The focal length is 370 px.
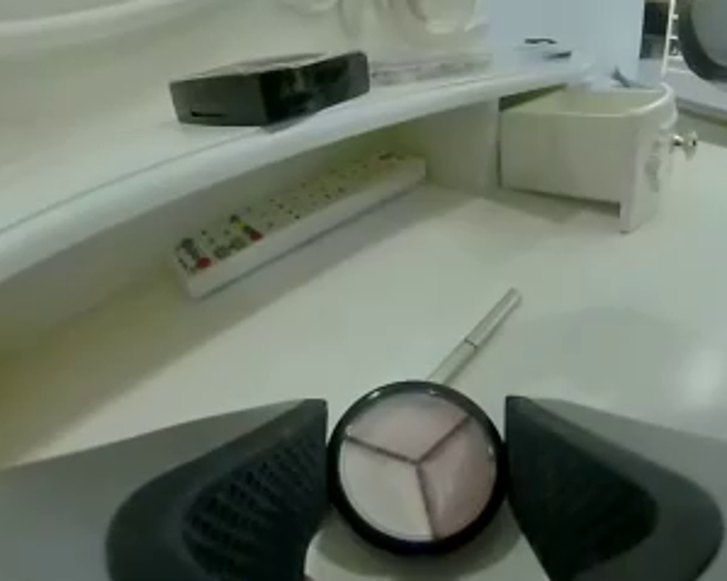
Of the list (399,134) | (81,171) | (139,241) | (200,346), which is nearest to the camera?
(81,171)

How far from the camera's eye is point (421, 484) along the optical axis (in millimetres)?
87

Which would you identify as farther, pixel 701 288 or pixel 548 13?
pixel 548 13

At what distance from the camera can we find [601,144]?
0.608 feet

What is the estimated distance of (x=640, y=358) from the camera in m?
0.129

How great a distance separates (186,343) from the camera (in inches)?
6.95

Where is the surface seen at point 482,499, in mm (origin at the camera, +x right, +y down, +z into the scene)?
(27, 53, 84)

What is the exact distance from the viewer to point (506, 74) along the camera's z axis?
183 millimetres

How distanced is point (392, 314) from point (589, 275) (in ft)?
0.349

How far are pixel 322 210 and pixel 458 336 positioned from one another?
121 mm

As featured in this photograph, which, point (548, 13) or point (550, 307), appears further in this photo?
point (548, 13)

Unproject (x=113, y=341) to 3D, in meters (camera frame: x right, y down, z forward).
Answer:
(-0.130, 0.030, 0.181)

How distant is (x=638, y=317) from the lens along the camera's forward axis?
0.145 meters

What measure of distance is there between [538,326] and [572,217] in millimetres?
110

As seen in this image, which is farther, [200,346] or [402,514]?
[200,346]

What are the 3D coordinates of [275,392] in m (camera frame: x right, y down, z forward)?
(-0.035, 0.041, 0.149)

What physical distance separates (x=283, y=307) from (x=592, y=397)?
0.475 feet

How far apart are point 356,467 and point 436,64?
188 millimetres

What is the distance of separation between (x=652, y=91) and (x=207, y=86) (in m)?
0.336

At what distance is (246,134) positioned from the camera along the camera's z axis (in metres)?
0.116

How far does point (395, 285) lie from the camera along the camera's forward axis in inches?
7.48

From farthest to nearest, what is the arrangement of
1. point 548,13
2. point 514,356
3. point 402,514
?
point 548,13, point 514,356, point 402,514

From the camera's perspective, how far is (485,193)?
10.08 inches
